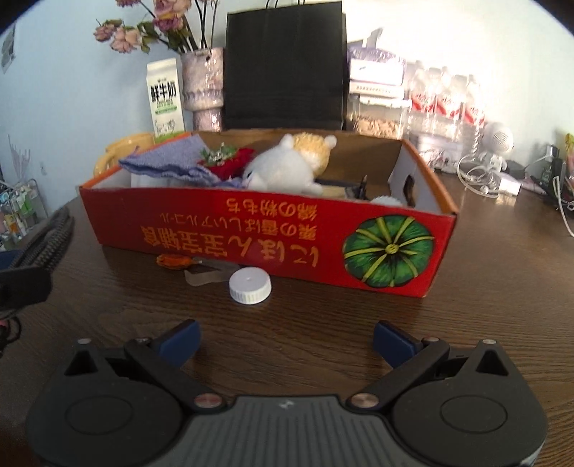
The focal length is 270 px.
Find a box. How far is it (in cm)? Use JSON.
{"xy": [215, 230], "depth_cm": 18.7}
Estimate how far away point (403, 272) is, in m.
0.170
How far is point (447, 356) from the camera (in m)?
0.079
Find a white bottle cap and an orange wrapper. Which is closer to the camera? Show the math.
White bottle cap: at (249, 287), depth ≈ 18.1 cm
Orange wrapper: at (172, 260), depth ≈ 20.6 cm
Compare the depths: 18.1 < 20.6
Answer: white bottle cap
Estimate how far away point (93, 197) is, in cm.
19.9
